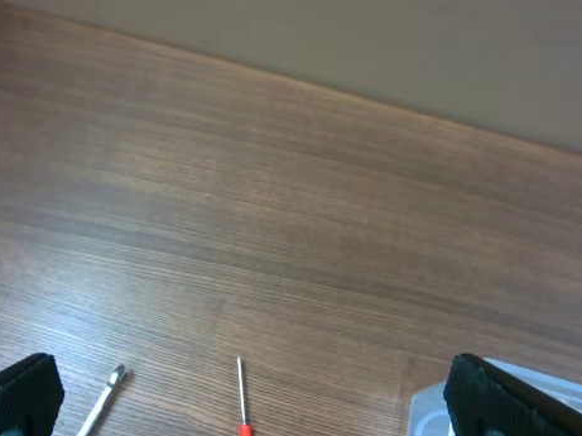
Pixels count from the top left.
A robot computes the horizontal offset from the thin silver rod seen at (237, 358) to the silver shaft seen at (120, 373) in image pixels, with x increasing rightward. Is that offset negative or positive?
negative
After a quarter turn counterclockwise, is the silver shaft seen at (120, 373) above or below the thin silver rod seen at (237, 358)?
below
